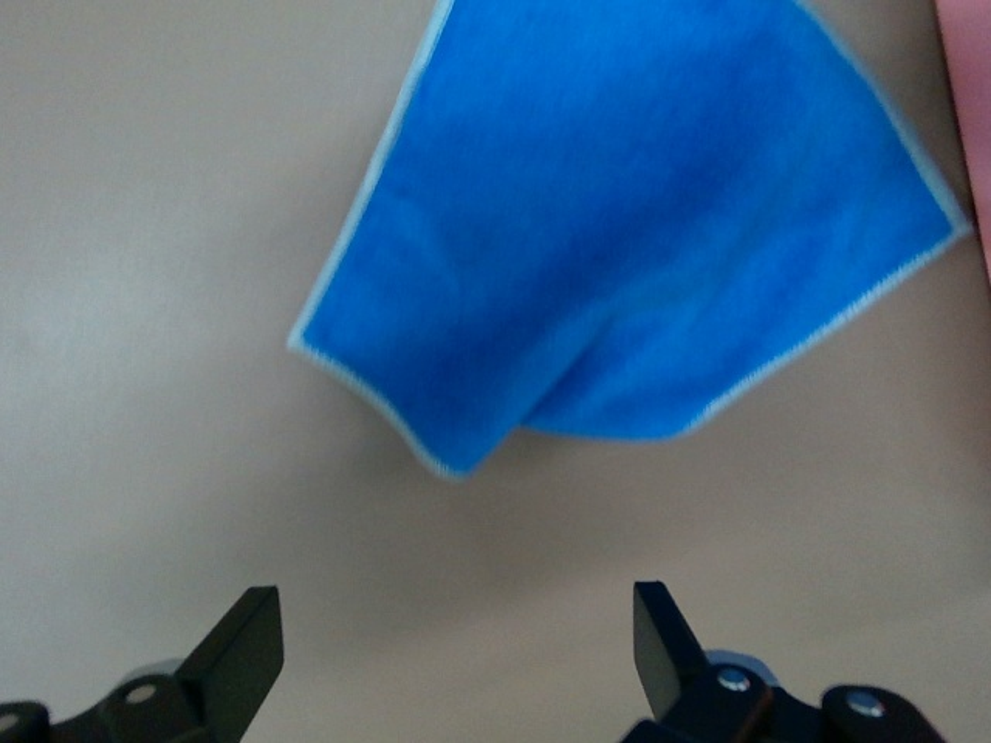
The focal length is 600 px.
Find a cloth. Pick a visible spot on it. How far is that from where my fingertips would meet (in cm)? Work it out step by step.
Where the fingertips would meet: pixel (459, 592), depth ≈ 16.4 cm
Cloth: pixel (635, 248), depth ≈ 25.8 cm
Forward = object depth - fingertip depth = 25.8 - 16.4 = 9.4 cm
Right of the fingertips ≈ 7.0 cm
Down from the fingertips ≈ -11.4 cm
Total distance = sqrt(forward^2 + right^2 + down^2) = sqrt(9.4^2 + 7.0^2 + (-11.4)^2) = 16.3 cm
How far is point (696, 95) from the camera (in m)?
0.233
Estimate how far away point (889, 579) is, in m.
0.332
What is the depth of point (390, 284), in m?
0.276
